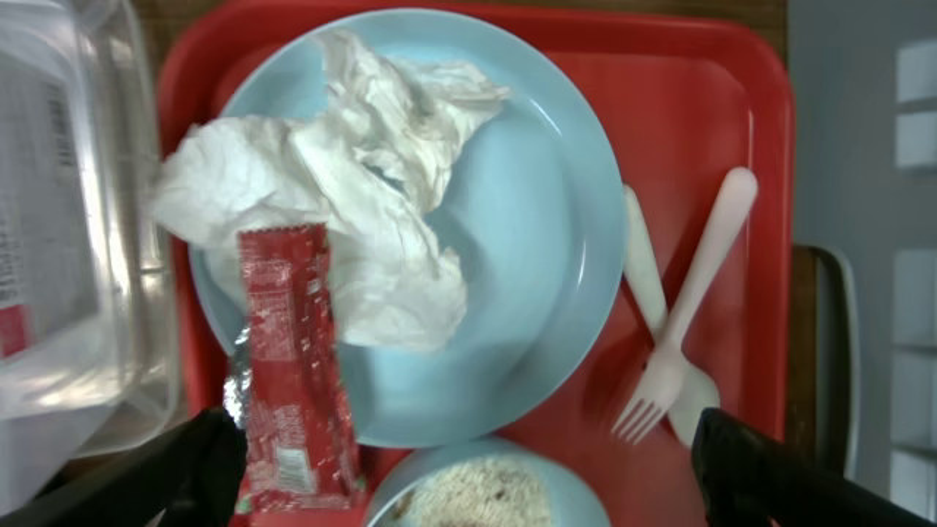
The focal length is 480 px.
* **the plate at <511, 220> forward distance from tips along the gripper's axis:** 142mm
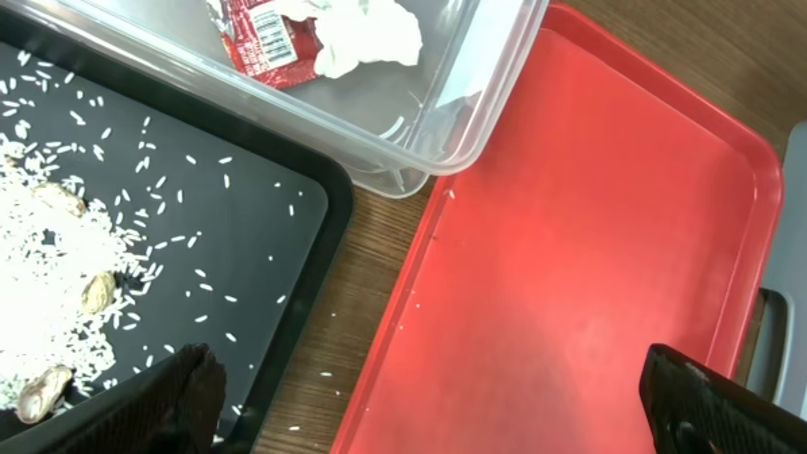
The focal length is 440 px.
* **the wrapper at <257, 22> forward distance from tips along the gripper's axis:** 188mm
